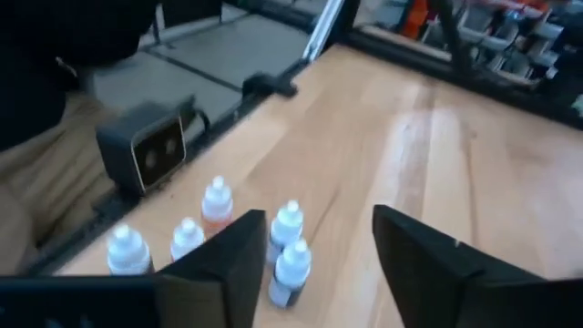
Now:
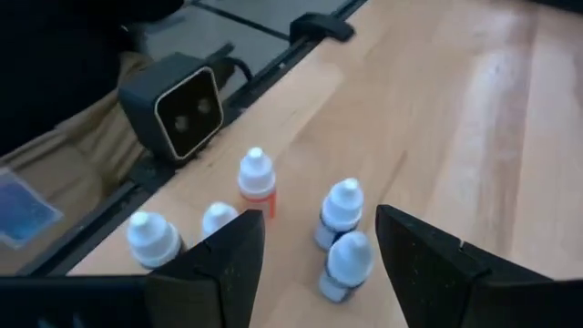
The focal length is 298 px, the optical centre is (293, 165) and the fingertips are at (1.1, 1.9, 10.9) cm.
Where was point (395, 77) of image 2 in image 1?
[331, 129]
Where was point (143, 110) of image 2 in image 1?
[119, 147]
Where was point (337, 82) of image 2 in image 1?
[283, 130]
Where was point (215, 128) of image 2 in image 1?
[177, 165]
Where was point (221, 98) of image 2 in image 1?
[185, 140]
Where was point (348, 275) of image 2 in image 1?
[294, 280]
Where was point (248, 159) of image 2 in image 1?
[211, 189]
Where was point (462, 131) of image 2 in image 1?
[381, 172]
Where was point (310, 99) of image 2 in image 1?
[260, 143]
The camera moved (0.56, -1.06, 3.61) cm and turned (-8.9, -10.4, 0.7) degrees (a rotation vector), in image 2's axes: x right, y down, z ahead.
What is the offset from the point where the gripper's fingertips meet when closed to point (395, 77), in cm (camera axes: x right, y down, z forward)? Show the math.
In image 1: (331, 129)
Lens distortion: small
With the camera's turn undone = (331, 129) rotated by (8.9, 10.4, -0.7) degrees = (389, 77)
Parallax in x = 389 - 395 = -6 px, too small to triangulate
Depth ~ 25.5 cm
Right of the camera ~ 8.9 cm
Down from the camera ~ -7.5 cm
From the fingertips = (right, down, depth) - fingertips = (8.9, -7.5, 25.5) - (1.1, 1.9, 10.9) = (7.8, -9.4, 14.6) cm
Between the fingers? no
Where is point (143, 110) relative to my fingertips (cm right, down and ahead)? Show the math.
In image 1: (119, 147)
Lens distortion: small
With the camera's turn undone = (119, 147) rotated by (8.9, 10.4, -0.7) degrees = (182, 105)
Parallax in x = 182 - 143 = 39 px
Pixels from centre = 182 - 293 = -111 px
Depth = (focal length * move right - pixels from centre * move ahead) / parallax = (298 * 0.56 - (-111) * 3.61) / 39 = (166.88 - (-400.71)) / 39 = 567.59 / 39 = 14.6 cm
Right of the camera = (x - centre x) * depth / focal length = (143 - 293) * 14.6 / 298 = -7.3 cm
Down from the camera = (y - centre y) * depth / focal length = (110 - 165) * 14.6 / 298 = -2.7 cm
From the fingertips = (right, down, depth) - fingertips = (-7.3, -2.7, 14.6) - (1.1, 1.9, 10.9) = (-8.4, -4.6, 3.7) cm
Between the fingers? no
